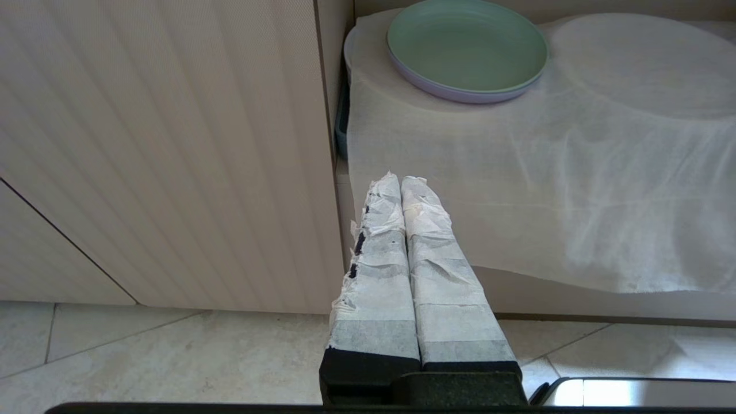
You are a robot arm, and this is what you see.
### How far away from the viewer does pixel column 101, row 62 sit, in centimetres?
31.9

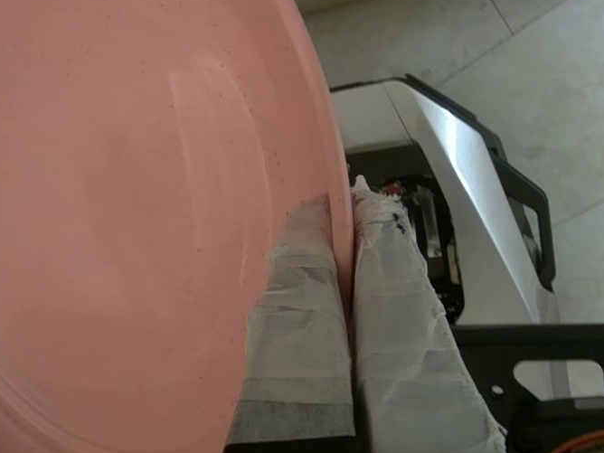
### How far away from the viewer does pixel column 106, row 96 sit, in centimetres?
19.3

